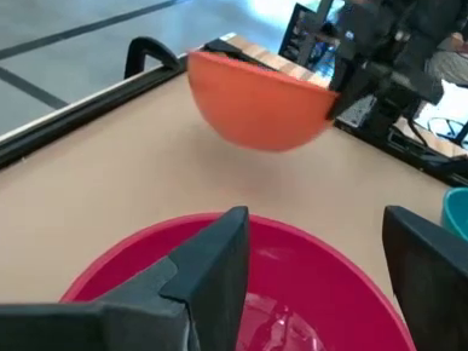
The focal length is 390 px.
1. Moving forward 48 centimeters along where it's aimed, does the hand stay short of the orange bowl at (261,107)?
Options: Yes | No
No
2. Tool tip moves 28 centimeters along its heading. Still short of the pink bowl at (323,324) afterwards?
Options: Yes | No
No
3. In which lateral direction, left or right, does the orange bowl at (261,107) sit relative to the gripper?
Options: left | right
left
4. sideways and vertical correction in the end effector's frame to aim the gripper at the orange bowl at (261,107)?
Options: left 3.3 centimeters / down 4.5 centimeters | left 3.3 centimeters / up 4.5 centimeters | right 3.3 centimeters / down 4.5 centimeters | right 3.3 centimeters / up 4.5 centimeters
left 3.3 centimeters / down 4.5 centimeters
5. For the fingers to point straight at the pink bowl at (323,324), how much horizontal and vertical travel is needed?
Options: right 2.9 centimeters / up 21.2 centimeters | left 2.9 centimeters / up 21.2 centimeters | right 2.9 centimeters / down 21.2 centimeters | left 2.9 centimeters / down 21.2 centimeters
right 2.9 centimeters / down 21.2 centimeters
